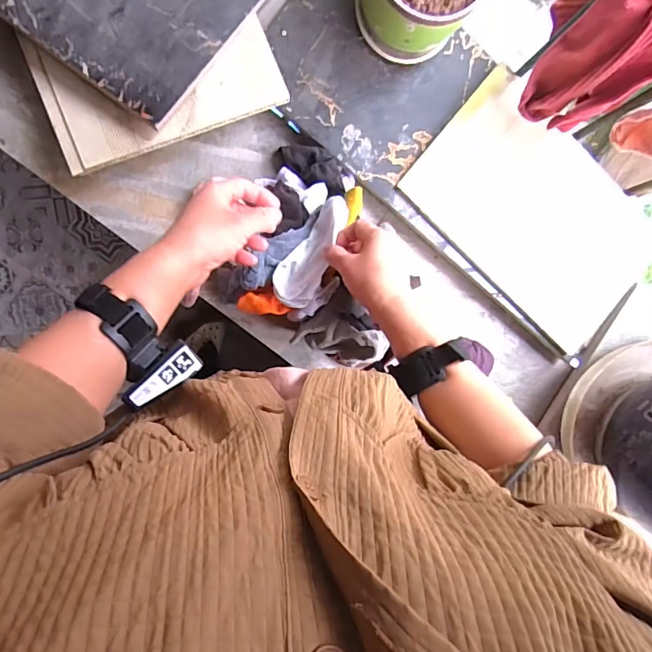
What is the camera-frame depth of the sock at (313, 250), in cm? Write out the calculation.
Edge pixels: (344, 201), (280, 302)
Actual size across the view: about 14.0 cm
Size in pixels = sqrt((344 - 280)^2 + (302 - 201)^2) = 120 px
Focal length: about 450 px
Distance from the camera = focal length * actual size / size in pixels = 450 * 14.0 / 120 = 52.5 cm
